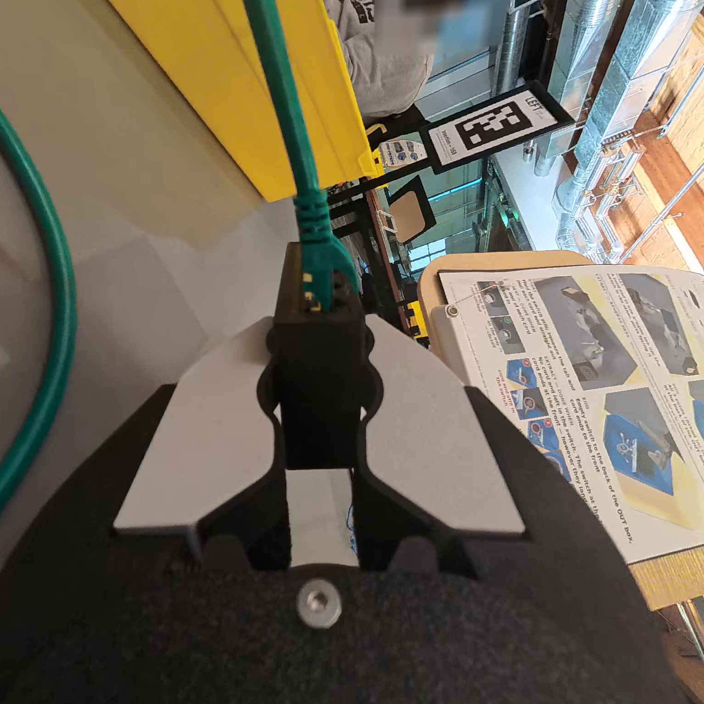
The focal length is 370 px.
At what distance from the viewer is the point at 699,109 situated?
3.432 meters

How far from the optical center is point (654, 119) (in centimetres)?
394.1

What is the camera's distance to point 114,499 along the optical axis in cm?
6.3

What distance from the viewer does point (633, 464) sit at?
1.182ft

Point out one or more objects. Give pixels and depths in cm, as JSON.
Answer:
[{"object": "black switch", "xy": [319, 398], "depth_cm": 10.4}]

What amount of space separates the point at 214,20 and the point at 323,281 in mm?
202

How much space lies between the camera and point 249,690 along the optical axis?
4.1 centimetres

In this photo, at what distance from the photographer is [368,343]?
0.369 feet

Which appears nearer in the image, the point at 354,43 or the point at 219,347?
the point at 219,347

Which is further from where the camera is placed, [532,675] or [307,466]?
[307,466]

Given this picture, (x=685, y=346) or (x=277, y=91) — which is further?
(x=685, y=346)

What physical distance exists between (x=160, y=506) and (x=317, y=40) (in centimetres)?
25.4

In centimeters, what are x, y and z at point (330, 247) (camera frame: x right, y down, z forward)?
(-0.6, -2.6, 9.1)

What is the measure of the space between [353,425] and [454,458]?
3.8 cm

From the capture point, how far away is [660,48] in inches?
115.25

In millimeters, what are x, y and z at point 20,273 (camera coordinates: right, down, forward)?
(-100, -23, 102)

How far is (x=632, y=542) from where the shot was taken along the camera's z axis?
0.333 meters
